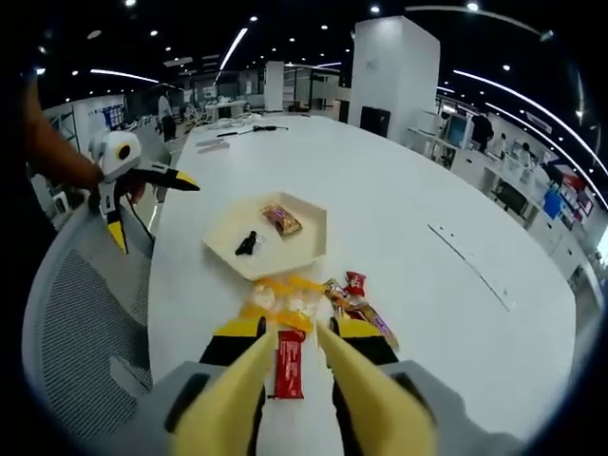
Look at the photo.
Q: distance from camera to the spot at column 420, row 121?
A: 203.4 cm
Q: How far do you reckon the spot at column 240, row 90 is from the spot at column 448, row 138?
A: 606.1 cm
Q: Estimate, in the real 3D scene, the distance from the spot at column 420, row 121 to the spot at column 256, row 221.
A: 277.2 cm
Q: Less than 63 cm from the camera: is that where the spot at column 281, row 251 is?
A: Yes
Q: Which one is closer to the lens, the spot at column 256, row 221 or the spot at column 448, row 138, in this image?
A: The spot at column 256, row 221
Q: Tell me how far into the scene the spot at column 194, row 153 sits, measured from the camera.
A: 74.1 cm
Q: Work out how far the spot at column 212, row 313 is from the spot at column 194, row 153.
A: 76.2 cm
